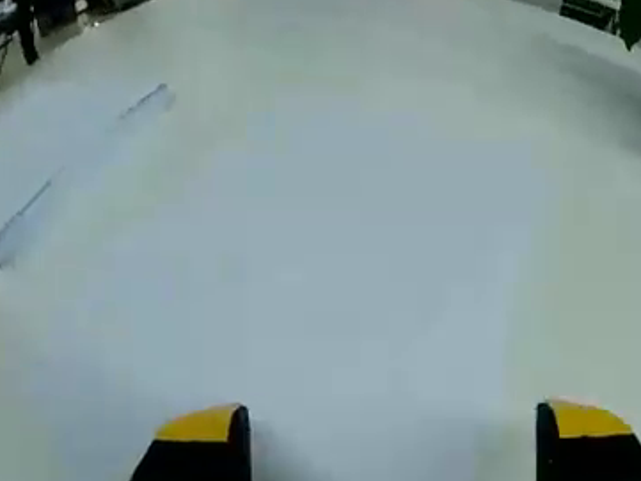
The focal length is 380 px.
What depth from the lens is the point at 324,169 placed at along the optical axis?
0.769 feet

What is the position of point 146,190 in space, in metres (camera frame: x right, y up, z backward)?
(-0.118, 0.033, -0.231)

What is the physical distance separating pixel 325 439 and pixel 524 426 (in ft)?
0.26

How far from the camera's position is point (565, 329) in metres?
0.15

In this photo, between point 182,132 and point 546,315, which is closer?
point 546,315

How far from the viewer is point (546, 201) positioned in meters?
0.21

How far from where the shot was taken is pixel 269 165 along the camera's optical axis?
240mm

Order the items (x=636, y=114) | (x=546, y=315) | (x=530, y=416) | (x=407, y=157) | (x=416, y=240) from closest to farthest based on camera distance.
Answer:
1. (x=530, y=416)
2. (x=546, y=315)
3. (x=416, y=240)
4. (x=407, y=157)
5. (x=636, y=114)

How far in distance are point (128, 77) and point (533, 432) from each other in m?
0.50

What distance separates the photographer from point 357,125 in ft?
0.89

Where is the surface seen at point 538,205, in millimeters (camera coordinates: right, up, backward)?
(136, 23, -206)

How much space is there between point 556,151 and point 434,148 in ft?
0.35

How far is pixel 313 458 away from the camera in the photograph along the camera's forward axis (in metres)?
0.12

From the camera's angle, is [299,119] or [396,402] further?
[299,119]

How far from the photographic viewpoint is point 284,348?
154 mm

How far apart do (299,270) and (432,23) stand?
1.606 ft

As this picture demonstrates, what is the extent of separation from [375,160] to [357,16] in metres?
0.39

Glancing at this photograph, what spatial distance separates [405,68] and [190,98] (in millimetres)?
213

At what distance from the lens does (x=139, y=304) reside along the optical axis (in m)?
0.17

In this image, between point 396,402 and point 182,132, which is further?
point 182,132

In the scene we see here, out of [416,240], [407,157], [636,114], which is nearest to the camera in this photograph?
[416,240]

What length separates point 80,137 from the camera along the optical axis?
0.960 feet

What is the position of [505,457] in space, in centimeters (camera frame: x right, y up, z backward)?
(6.8, -8.5, -11.4)
